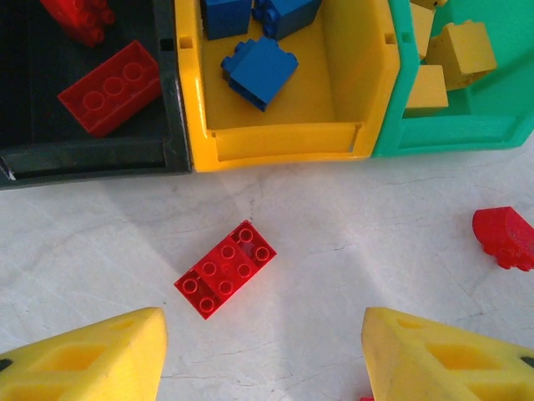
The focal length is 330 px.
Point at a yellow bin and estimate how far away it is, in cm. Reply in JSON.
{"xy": [284, 138], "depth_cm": 20.5}
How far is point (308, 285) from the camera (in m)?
0.241
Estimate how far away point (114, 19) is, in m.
0.235
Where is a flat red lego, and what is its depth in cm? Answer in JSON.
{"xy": [227, 269], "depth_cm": 21.4}
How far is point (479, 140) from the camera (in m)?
0.234
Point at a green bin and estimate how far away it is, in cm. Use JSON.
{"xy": [476, 129], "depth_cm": 22.8}
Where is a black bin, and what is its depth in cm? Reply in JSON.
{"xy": [92, 150], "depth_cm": 19.1}
